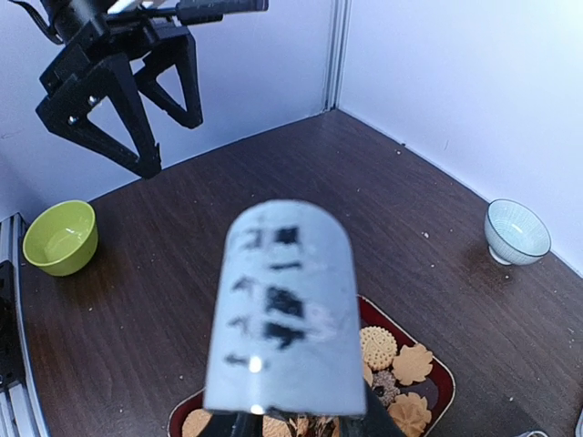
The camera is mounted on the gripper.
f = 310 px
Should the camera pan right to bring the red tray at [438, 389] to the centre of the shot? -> yes
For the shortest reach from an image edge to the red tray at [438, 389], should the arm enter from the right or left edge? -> right
